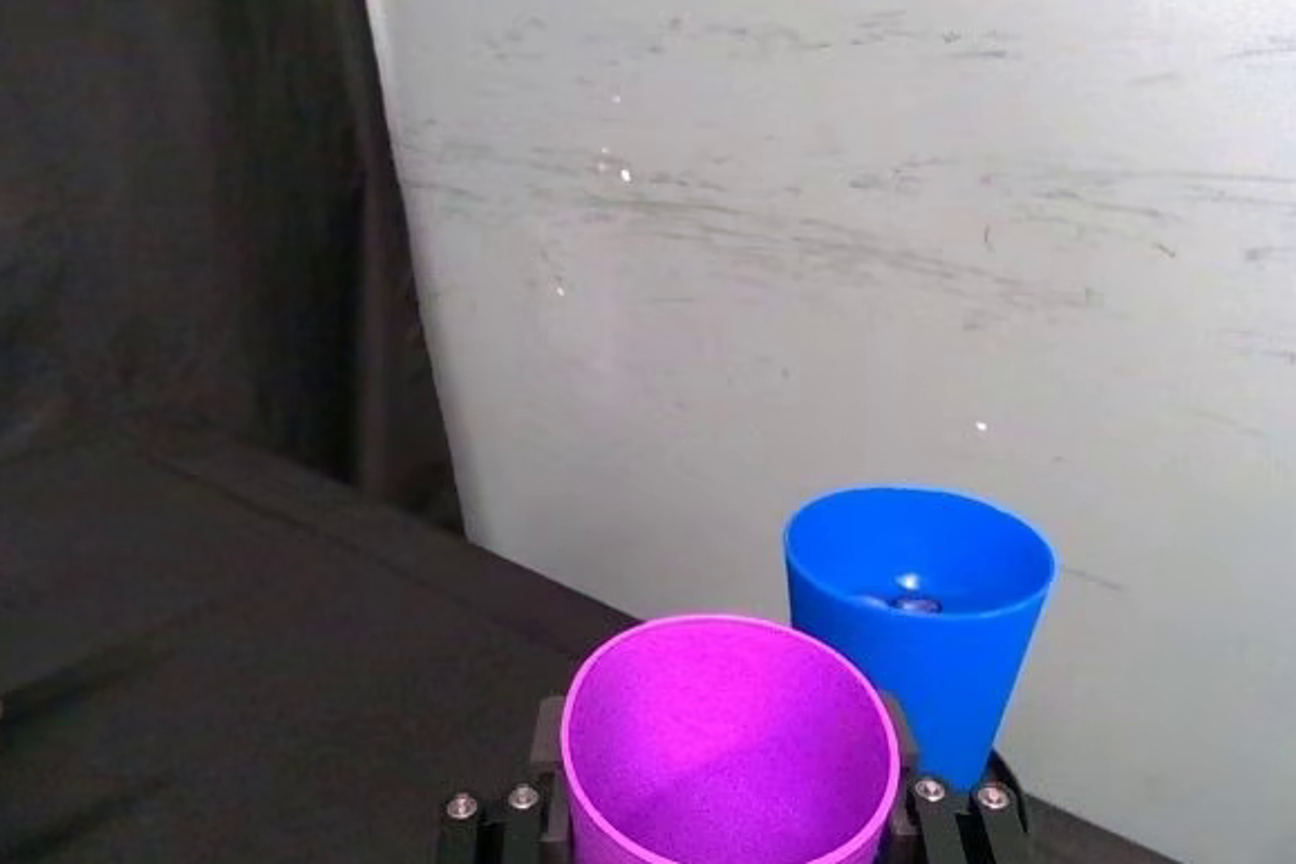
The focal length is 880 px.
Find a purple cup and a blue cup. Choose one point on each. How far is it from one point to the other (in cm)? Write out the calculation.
Purple cup: at (728, 762), depth ≈ 16.8 cm
Blue cup: at (918, 618), depth ≈ 18.3 cm
Offset in the image plane ≈ 4.8 cm
Depth offset = 18.3 − 16.8 = 1.5 cm
Total distance = √(offset in the image plane² + depth offset²) = √(4.8² + 1.5²) = 5.0 cm
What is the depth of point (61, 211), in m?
0.677
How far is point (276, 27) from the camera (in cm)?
76.3
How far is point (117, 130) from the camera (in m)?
0.689
